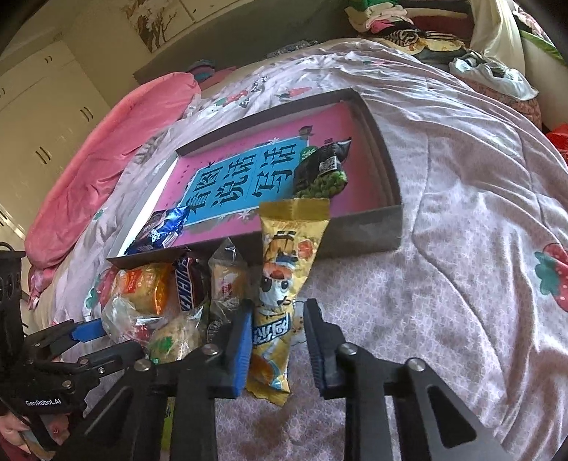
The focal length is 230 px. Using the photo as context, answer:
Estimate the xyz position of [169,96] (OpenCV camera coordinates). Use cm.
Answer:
(-48.2, -58.4, 76.0)

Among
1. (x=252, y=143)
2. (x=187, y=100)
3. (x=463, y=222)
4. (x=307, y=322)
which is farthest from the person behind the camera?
(x=187, y=100)

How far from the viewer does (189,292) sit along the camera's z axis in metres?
0.148

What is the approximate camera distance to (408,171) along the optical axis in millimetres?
171

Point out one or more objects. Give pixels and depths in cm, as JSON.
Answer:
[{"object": "blue cookie pack", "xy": [160, 229], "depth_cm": 20.2}, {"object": "dark green pea packet", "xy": [321, 170], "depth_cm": 15.4}, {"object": "yellow snack packet", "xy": [283, 284], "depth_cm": 10.2}, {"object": "shallow grey box", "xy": [364, 225], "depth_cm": 12.1}, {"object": "pink duvet", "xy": [109, 166], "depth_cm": 56.7}]

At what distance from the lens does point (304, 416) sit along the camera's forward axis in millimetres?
88

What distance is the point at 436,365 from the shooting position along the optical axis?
80 mm

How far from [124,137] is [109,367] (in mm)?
824

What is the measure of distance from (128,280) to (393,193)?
0.239m

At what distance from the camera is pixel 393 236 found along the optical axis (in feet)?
0.416

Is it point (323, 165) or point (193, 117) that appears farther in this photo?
point (193, 117)

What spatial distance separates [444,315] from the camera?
0.310 ft

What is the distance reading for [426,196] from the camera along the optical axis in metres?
0.151

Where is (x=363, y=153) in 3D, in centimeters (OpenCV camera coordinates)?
(7.3, -7.2, 19.3)

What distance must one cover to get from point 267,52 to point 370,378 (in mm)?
2149

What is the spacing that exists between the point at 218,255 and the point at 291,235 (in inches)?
2.25

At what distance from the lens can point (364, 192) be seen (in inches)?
6.54

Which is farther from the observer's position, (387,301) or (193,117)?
(193,117)
